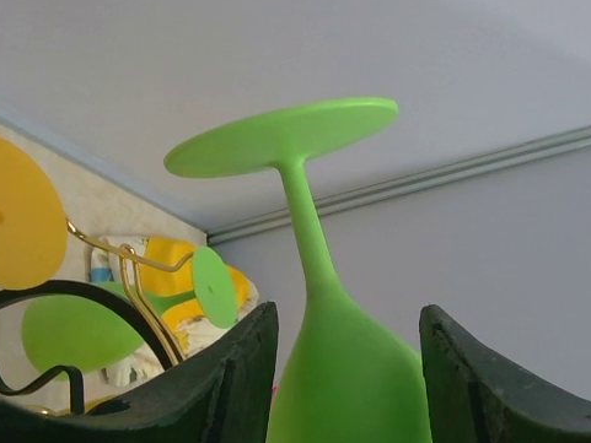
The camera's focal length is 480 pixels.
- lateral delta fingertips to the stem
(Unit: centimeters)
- left by 1.2 centimetres
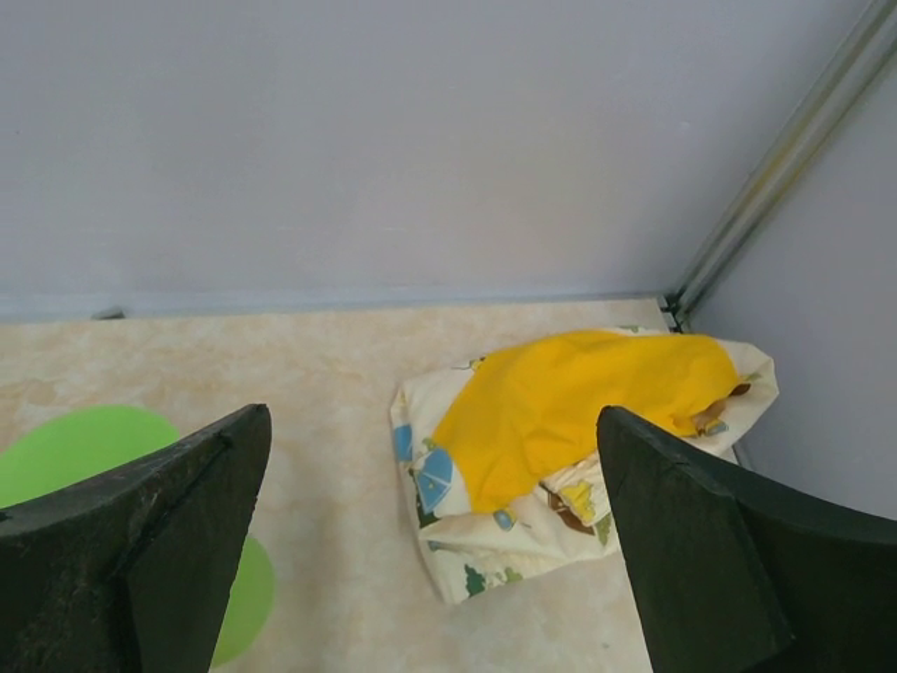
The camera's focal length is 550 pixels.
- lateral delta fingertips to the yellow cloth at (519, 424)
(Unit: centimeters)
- right by 6.4 centimetres
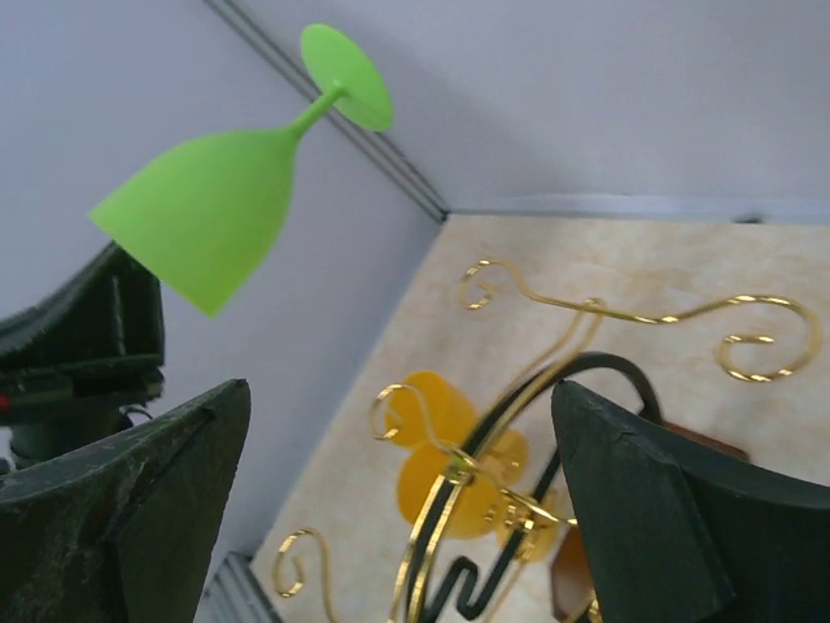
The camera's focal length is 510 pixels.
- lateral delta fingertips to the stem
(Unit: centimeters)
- left by 5.4 centimetres
